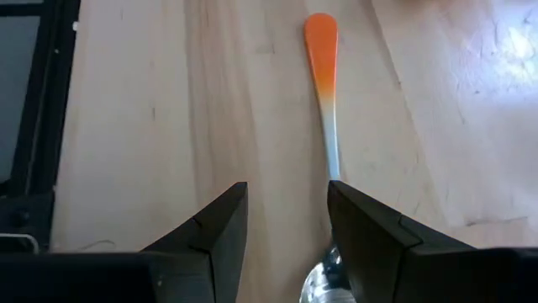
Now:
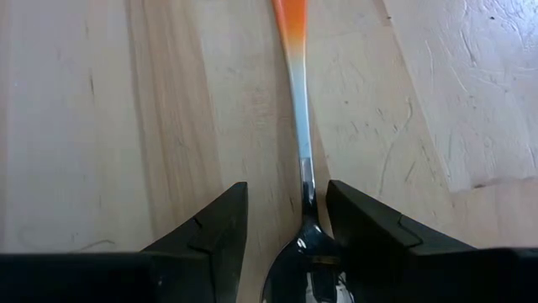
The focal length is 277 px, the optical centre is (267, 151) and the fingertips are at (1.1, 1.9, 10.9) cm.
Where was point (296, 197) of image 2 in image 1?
[325, 223]
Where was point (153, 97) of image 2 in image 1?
[206, 124]
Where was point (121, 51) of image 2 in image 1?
[182, 85]
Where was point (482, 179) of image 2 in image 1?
[472, 218]
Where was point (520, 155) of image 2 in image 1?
[502, 200]
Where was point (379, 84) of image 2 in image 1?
[392, 135]
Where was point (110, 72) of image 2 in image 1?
[171, 101]
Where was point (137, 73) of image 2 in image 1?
[194, 104]
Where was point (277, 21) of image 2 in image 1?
[312, 73]
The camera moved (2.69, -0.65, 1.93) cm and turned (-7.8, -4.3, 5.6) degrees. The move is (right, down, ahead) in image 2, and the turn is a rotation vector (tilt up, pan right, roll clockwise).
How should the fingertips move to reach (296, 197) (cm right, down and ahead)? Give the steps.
Same point in image 1: (325, 223)
Lens distortion: small
Without the rotation = (325, 223) rotated by (7.8, 4.3, -5.6) degrees = (350, 178)
Parallax in x = 350 − 296 = 54 px
Pixels from centre = 350 − 267 = 83 px
Depth = (focal length × move right − pixels from centre × move ahead) ÷ parallax = (277 × 2.69 − 83 × 1.93) ÷ 54 = (745.13 − 160.19) ÷ 54 = 584.94 ÷ 54 = 10.8 cm
Right of the camera = (x − centre x) × depth ÷ focal length = (296 − 267) × 10.8 ÷ 277 = 1.1 cm
Down from the camera = (y − centre y) × depth ÷ focal length = (197 − 151) × 10.8 ÷ 277 = 1.8 cm
Offset = (right, down, depth) − fingertips = (1.1, 1.8, 10.8) − (1.1, 1.9, 10.9) = (0.0, -0.1, -0.1) cm
Between the fingers? yes
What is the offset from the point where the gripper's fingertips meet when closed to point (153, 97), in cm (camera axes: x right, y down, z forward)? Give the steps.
Same point in image 1: (206, 124)
Lens distortion: small
Without the rotation = (206, 124) rotated by (7.8, 4.3, -5.6) degrees = (222, 91)
Parallax in x = 222 − 153 = 69 px
Pixels from centre = 222 − 267 = -45 px
Depth = (focal length × move right − pixels from centre × move ahead) ÷ parallax = (277 × 2.69 − (-45) × 1.93) ÷ 69 = (745.13 − (-86.85)) ÷ 69 = 831.98 ÷ 69 = 12.1 cm
Right of the camera = (x − centre x) × depth ÷ focal length = (153 − 267) × 12.1 ÷ 277 = -5.0 cm
Down from the camera = (y − centre y) × depth ÷ focal length = (97 − 151) × 12.1 ÷ 277 = -2.4 cm
Offset = (right, down, depth) − fingertips = (-5.0, -2.4, 12.1) − (1.1, 1.9, 10.9) = (-6.1, -4.3, 1.2) cm
Between the fingers? no
